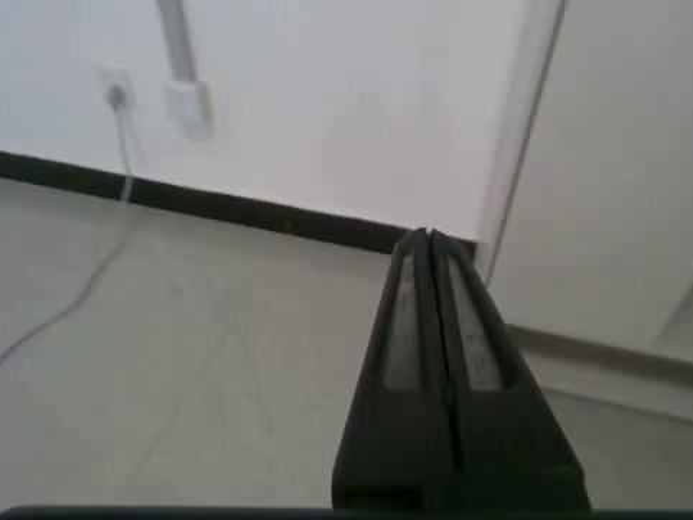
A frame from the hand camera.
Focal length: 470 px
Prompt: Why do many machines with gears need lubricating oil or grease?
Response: It reduces friction and wear between the moving gear teeth.

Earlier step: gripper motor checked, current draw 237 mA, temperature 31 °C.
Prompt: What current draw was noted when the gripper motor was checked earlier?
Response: 237 mA

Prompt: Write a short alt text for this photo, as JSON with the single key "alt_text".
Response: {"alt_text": "A black gripper points across a pale floor towards a wall with a dark baseboard and a plugged-in cable."}

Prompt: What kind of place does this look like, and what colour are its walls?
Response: a bare room with white walls

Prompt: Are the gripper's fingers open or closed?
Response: closed

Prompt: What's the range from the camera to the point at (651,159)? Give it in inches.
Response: Estimated at 17.0 inches.

